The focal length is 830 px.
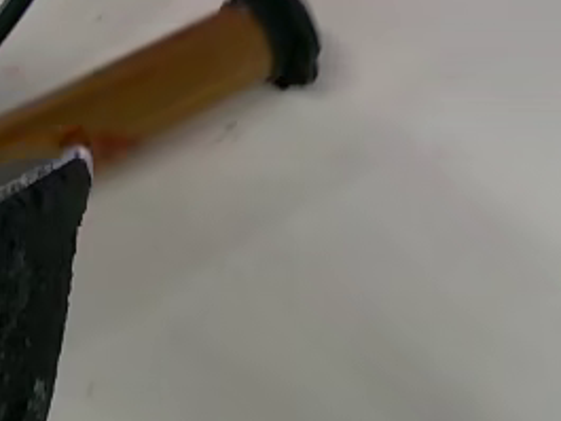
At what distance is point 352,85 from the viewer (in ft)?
0.987

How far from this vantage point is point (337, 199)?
26.9cm

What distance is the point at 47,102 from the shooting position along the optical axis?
0.248m

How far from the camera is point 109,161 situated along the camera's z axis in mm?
254

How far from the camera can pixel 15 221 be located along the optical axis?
0.259 feet

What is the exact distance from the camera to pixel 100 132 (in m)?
0.248

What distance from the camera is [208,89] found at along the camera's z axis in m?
0.264

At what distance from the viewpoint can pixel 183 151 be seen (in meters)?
0.276

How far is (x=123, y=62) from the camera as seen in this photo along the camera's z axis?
0.259 metres
